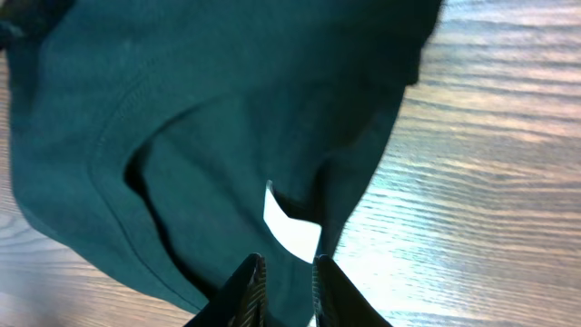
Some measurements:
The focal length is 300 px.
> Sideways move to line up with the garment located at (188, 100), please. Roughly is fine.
Left by 61 millimetres
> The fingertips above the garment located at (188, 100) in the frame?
No
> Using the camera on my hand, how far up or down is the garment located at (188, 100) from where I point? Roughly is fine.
Up by 31 millimetres
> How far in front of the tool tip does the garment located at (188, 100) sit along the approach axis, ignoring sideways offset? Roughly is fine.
105 millimetres
